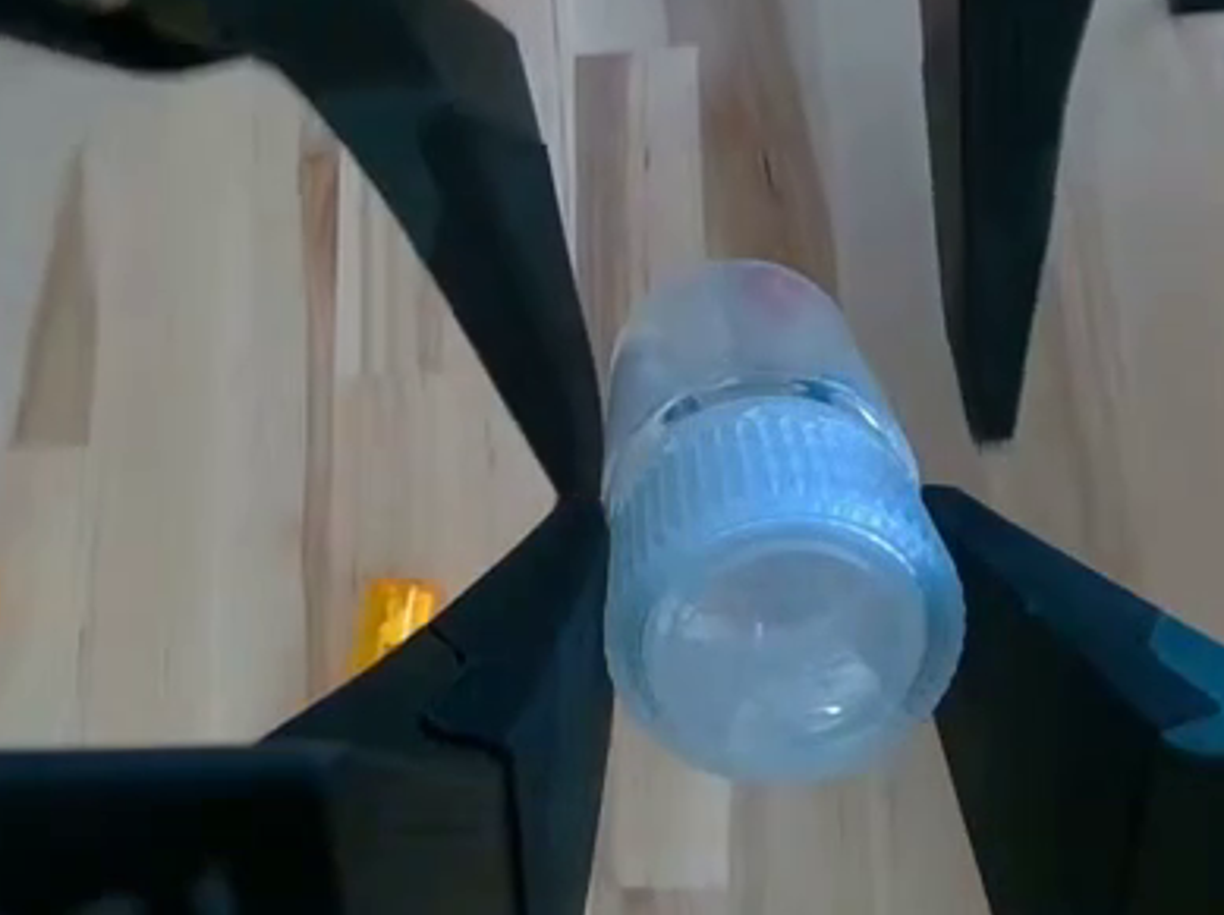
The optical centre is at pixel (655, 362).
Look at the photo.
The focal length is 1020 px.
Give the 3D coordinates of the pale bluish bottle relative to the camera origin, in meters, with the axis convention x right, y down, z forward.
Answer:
(0.009, 0.020, 0.086)
